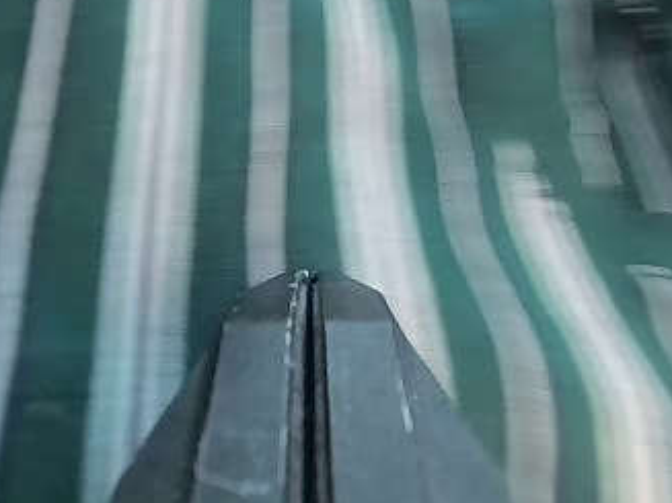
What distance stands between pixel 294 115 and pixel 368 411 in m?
0.070

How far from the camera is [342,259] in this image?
109 mm

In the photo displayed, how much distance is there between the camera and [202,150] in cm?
11.0

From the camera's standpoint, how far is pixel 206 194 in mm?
106

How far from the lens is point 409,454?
0.061 m

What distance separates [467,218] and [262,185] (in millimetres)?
43

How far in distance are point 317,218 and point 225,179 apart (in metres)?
0.018

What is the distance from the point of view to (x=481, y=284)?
120mm

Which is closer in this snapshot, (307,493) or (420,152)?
(307,493)

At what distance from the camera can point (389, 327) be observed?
0.244 feet

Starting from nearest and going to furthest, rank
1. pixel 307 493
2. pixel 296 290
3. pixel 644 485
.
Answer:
pixel 307 493 < pixel 296 290 < pixel 644 485

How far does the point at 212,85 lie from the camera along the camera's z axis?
0.116 meters

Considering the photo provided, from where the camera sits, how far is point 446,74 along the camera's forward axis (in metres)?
0.140

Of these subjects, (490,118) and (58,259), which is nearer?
(58,259)

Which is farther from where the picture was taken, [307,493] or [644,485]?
[644,485]

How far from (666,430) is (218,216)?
0.302ft

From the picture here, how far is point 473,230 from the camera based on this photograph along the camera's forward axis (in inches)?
4.95

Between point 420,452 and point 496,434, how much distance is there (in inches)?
1.98

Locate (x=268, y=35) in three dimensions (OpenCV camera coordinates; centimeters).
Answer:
(-1.4, -4.3, 12.5)

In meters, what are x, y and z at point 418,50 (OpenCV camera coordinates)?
(0.018, -0.044, 0.139)

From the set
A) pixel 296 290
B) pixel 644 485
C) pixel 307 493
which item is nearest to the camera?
pixel 307 493

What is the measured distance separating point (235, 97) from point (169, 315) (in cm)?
4.5

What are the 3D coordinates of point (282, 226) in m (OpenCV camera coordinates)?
(-0.009, -0.004, 0.108)
